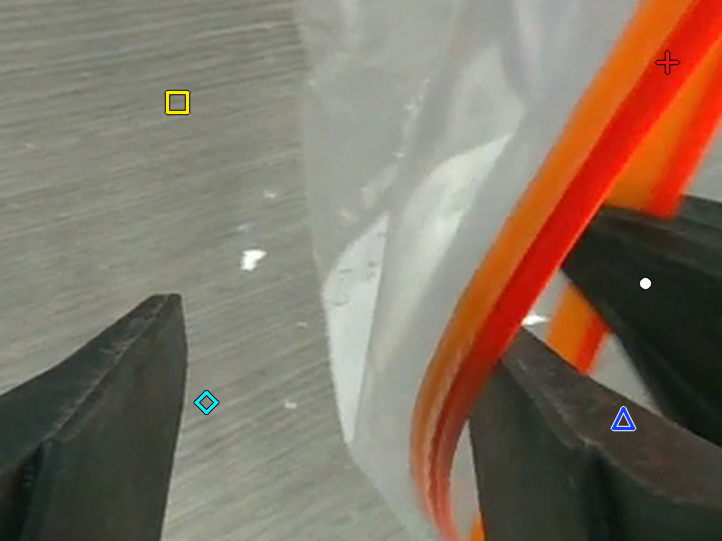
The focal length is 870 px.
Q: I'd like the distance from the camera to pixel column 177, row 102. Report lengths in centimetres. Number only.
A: 32.4
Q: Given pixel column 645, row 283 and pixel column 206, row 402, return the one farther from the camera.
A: pixel column 206, row 402
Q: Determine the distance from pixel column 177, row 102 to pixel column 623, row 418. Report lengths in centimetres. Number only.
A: 26.2
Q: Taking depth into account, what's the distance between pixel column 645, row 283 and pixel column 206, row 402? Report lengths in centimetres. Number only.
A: 21.0
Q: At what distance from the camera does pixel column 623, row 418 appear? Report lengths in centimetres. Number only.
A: 9.5
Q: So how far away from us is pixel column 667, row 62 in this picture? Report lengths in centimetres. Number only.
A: 10.9
